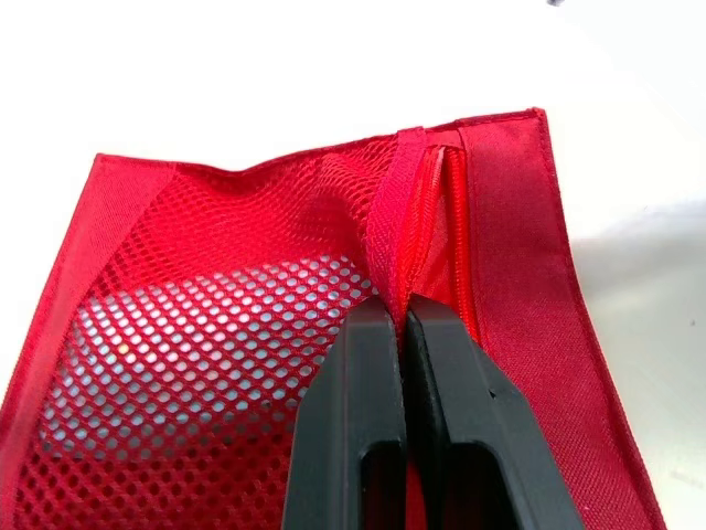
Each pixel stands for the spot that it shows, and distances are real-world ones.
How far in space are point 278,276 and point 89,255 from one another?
0.069 metres

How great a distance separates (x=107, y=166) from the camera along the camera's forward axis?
16.1cm

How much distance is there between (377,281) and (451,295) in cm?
3.7

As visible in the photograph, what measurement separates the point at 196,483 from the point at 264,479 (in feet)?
0.050

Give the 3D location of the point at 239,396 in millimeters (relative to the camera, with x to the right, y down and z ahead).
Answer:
(-28, 31, 104)

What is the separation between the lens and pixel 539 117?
0.164 metres

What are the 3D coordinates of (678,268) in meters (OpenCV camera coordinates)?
(0.101, 0.001, 0.134)

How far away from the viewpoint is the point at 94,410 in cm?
10.6

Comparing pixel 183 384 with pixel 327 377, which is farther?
pixel 183 384

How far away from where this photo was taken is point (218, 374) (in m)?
0.107

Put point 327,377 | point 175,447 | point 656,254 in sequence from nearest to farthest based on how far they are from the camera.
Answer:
point 327,377 < point 175,447 < point 656,254

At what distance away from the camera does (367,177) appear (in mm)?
119

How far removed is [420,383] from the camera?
68 millimetres

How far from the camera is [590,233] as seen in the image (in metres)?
0.140

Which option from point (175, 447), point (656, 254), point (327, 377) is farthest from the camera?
point (656, 254)

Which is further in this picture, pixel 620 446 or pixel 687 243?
pixel 687 243

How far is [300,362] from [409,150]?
0.205 ft

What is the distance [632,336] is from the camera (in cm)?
12.1

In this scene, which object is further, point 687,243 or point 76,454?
point 687,243

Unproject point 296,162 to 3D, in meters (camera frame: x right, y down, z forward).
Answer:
(-0.020, -0.035, 0.147)

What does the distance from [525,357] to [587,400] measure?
1.7 centimetres

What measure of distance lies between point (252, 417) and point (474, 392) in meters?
0.060

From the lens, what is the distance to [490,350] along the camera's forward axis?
0.364 ft
